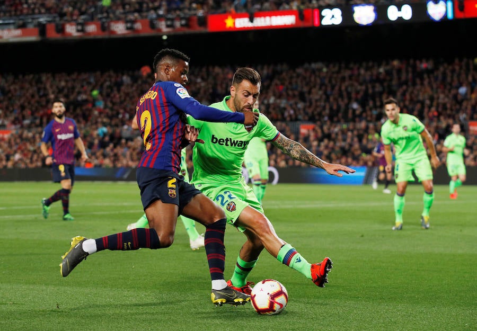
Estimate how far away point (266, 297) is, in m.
5.188
